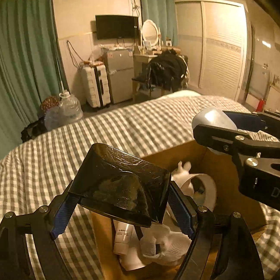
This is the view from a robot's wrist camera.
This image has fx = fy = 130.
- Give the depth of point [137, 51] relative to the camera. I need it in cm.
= 179.6
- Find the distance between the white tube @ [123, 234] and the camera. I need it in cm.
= 15.2
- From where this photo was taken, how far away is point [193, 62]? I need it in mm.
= 2147
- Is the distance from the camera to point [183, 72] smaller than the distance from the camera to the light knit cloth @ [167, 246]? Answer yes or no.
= No
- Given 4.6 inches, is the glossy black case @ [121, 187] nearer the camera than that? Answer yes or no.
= Yes
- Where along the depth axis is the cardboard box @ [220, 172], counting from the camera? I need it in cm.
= 20.3
